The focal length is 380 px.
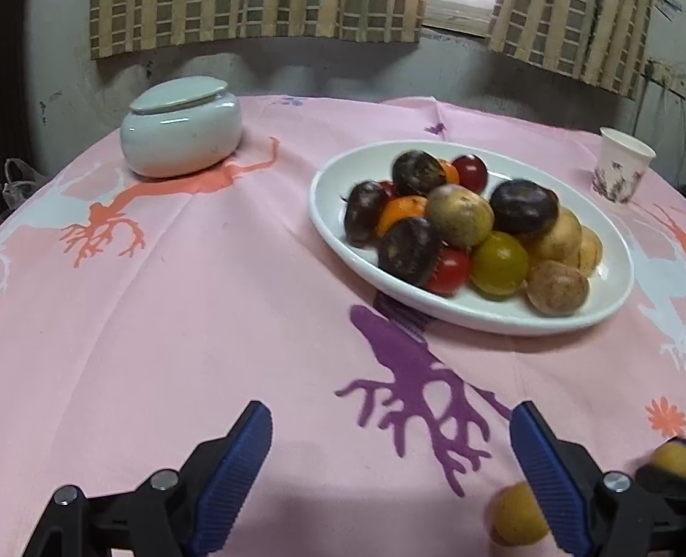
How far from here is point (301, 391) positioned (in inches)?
6.98

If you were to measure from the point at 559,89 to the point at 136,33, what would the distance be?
1.17 meters

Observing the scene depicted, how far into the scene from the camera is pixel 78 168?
0.36m

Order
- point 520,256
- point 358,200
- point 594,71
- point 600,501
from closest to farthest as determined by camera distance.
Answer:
1. point 600,501
2. point 520,256
3. point 358,200
4. point 594,71

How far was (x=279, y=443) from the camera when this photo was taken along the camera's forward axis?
0.16 m

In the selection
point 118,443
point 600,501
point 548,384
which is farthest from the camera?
point 548,384

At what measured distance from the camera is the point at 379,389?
17.9cm

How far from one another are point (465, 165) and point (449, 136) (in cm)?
15.4

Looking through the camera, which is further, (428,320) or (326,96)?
(326,96)

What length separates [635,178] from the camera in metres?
0.32

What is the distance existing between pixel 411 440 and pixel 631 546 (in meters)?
0.12

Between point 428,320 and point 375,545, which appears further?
point 428,320

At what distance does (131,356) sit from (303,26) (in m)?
0.80

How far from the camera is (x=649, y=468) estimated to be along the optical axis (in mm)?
112

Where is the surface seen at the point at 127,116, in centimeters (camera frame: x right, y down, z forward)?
(-23.1, -17.1, 32.5)

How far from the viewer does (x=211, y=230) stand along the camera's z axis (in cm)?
27.3

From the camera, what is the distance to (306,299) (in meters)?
0.22

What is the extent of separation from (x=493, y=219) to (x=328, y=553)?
0.19m

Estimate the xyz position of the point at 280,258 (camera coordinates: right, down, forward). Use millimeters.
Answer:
(-41, -13, 247)

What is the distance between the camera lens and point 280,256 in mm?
248

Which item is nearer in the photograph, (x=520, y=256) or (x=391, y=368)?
(x=391, y=368)

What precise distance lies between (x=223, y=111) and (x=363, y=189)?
208 millimetres

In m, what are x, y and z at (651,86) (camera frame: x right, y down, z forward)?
(0.930, -0.639, 0.769)
